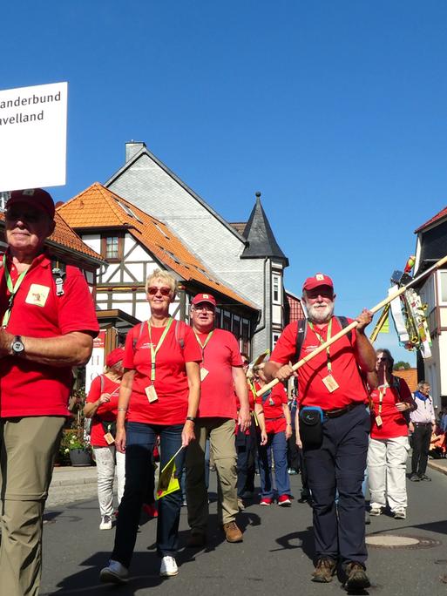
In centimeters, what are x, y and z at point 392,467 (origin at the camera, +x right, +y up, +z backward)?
(188, -189, -995)

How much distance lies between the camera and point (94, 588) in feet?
18.9

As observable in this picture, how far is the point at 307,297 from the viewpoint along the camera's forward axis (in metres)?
6.54

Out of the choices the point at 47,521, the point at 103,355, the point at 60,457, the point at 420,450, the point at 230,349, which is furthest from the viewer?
the point at 103,355

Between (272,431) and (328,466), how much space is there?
5.68 meters

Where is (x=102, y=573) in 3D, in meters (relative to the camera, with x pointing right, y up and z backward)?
(-0.78, -1.77, -5.73)

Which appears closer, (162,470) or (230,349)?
(162,470)

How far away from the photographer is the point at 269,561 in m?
6.79

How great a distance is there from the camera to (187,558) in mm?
6984

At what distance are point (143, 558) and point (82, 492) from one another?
285 inches

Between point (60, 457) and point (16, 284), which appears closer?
point (16, 284)

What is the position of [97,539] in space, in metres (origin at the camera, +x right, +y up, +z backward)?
(-1.15, -2.21, -8.14)

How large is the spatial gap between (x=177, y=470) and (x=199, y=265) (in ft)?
148

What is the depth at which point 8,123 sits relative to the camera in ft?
14.1

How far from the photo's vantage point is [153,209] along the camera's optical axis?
5259 centimetres

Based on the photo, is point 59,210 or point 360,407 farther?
point 59,210

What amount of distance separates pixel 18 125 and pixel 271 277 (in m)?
50.0

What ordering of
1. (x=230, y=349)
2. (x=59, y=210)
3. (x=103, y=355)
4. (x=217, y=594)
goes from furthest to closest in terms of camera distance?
(x=59, y=210) > (x=103, y=355) > (x=230, y=349) > (x=217, y=594)

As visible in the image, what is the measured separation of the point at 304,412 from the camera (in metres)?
6.29

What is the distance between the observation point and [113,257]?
128 ft

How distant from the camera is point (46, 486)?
3955mm

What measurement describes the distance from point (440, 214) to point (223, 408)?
39.1 metres

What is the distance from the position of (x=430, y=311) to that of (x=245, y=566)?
37.7 metres
